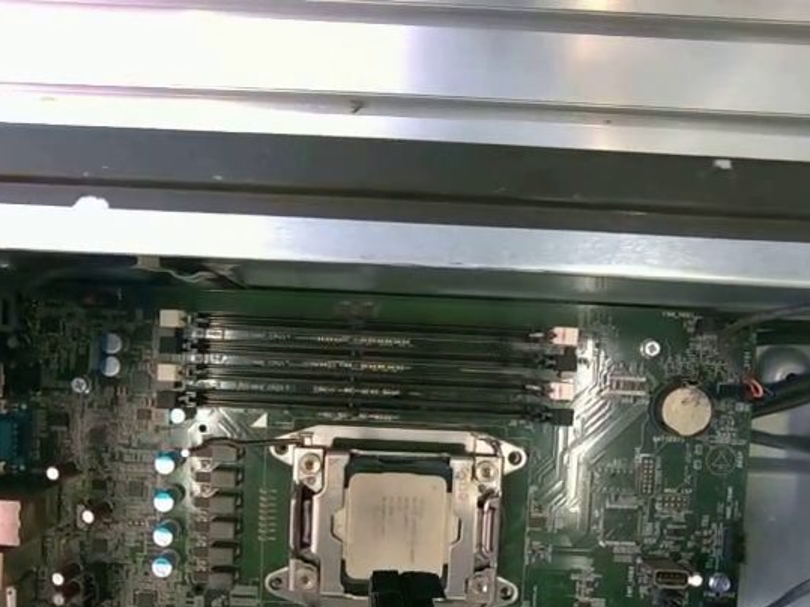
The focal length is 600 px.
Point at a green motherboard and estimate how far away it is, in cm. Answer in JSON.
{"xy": [181, 549], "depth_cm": 24.5}
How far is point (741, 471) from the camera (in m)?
0.244
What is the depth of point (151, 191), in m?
0.090
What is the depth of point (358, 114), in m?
0.263
